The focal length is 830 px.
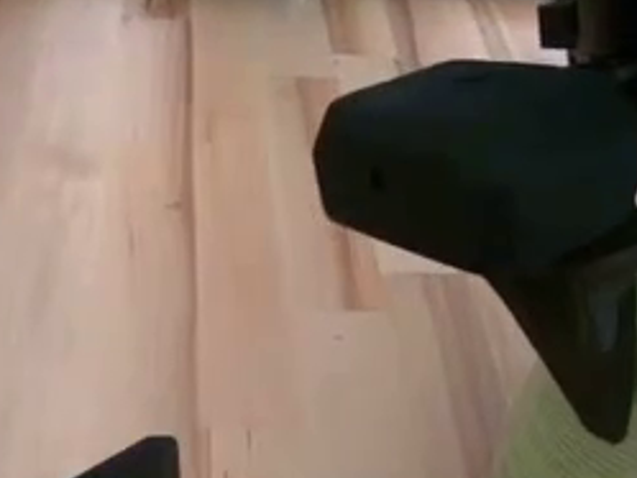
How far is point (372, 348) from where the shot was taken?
390mm

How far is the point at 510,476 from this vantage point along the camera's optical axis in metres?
0.268

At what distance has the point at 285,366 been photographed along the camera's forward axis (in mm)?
376

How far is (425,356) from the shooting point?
0.390 metres

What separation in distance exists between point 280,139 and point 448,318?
0.160 metres

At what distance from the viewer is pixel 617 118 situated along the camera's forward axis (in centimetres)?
16.1

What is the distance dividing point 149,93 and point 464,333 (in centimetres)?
24.9

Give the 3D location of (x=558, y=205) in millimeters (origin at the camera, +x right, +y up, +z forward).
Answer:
(44, 6, 151)

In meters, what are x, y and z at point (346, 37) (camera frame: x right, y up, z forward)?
(0.020, 0.140, 0.600)

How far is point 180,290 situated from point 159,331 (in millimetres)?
28

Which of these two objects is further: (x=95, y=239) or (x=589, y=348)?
(x=95, y=239)

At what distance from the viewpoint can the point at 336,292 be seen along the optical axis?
415 mm

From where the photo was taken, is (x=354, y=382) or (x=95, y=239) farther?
(x=95, y=239)

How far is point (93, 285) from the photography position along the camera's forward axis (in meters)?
0.399

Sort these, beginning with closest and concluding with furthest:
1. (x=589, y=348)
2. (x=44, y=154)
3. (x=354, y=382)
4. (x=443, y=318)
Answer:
(x=589, y=348), (x=354, y=382), (x=443, y=318), (x=44, y=154)

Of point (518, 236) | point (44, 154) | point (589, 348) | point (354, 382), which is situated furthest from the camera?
point (44, 154)

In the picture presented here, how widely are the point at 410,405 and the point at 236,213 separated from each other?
14.7cm

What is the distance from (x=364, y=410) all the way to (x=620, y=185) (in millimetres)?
224

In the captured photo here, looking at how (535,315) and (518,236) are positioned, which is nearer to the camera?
(518,236)

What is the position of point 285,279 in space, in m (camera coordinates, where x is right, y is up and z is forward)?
(-0.016, -0.021, 0.417)

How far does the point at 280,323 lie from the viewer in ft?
1.297

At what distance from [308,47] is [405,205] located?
0.444m

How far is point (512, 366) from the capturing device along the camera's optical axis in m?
0.394
